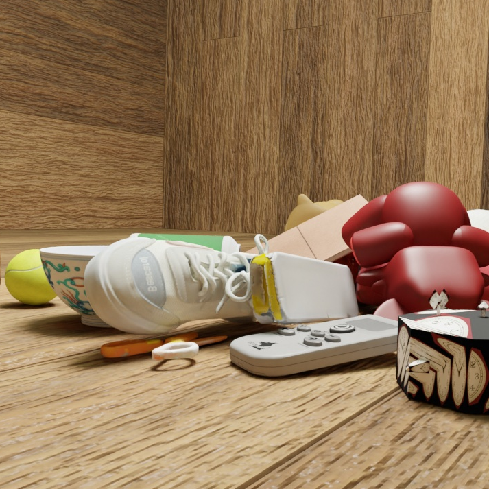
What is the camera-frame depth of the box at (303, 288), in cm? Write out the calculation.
Edges: (250, 288), (355, 288)
Real size parallel to the image plane ≈ 10.2 cm
Size in the image = 355 − 250 = 105 px
Focal length ≈ 630 px
Depth = focal length × real size / size in the image = 630 × 10.2 / 105 = 61.2 cm
